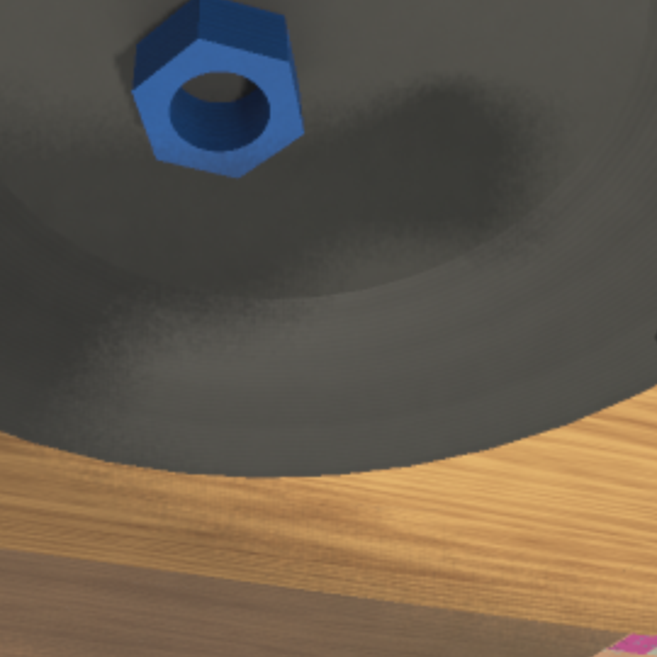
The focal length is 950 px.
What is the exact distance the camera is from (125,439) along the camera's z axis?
8.70 inches

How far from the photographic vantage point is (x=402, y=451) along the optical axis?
9.09 inches

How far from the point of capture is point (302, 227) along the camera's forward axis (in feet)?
0.636

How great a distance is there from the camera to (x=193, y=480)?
0.276m

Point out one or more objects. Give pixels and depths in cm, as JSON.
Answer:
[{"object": "nut", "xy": [217, 125], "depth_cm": 16.3}]

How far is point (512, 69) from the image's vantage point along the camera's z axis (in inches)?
6.60

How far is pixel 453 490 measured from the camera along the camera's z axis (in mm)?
289

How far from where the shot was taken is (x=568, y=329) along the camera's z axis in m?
0.210
